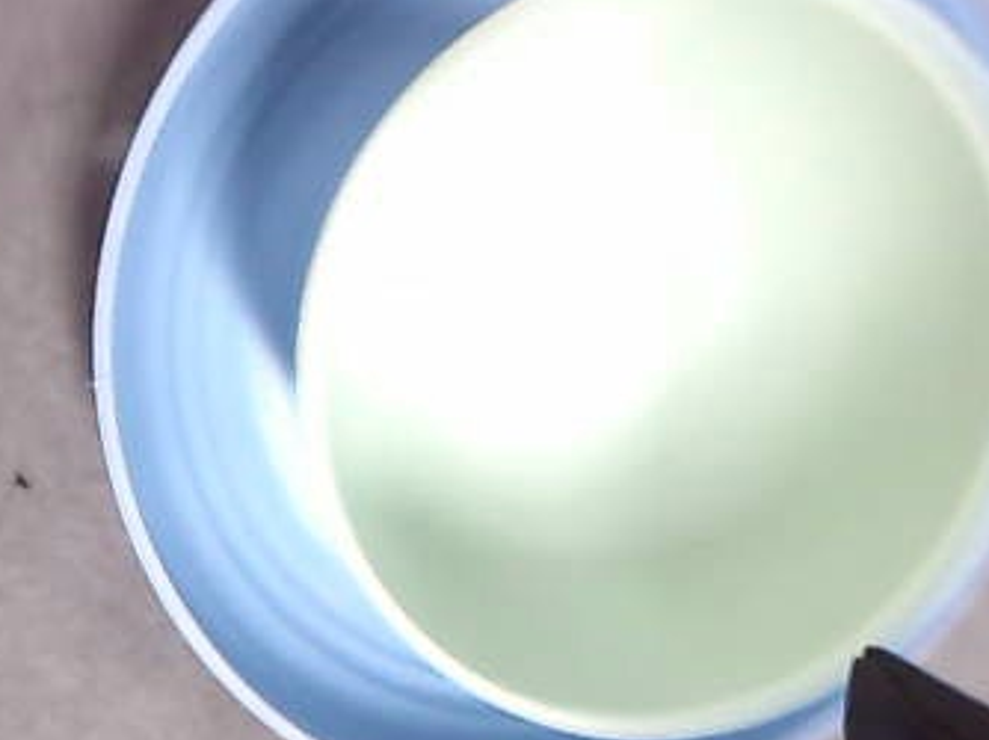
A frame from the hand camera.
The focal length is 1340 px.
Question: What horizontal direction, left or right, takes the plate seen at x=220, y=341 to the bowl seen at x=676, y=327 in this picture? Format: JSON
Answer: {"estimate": "right"}

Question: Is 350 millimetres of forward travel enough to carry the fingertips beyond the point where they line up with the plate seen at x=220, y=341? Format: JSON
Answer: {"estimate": true}

